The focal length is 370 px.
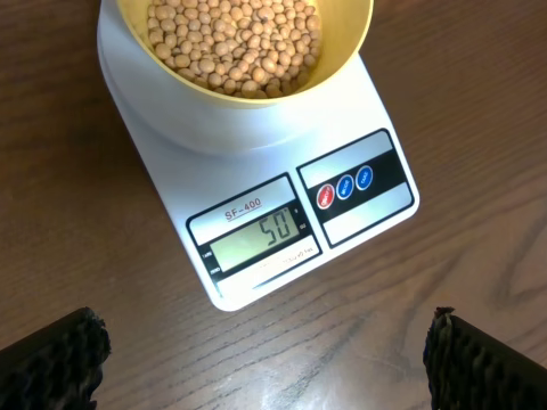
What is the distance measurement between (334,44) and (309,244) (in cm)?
11.6

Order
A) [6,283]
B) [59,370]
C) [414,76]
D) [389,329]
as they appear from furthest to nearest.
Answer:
1. [414,76]
2. [389,329]
3. [6,283]
4. [59,370]

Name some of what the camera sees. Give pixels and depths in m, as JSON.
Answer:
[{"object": "bowl", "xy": [351, 48], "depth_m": 0.179}, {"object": "scale", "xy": [366, 108], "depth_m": 0.239}]

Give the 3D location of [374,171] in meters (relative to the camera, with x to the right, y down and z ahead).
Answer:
(0.065, -0.022, 0.240)

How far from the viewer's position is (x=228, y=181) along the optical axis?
0.715 feet

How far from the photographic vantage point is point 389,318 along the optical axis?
0.836ft

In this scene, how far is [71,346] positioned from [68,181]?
0.161m

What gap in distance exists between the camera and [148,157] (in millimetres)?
210

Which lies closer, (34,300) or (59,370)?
(59,370)

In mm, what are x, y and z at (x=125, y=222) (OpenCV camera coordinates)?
(-91, 11, 226)

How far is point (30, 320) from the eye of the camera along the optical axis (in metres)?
0.211

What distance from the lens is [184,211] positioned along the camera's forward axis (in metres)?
0.212

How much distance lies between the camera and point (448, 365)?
94mm

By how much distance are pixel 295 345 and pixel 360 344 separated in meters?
0.045

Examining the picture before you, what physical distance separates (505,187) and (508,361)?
25.3cm

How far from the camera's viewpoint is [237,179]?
21.9 cm

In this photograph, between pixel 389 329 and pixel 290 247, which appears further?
pixel 389 329

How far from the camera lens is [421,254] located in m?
0.264
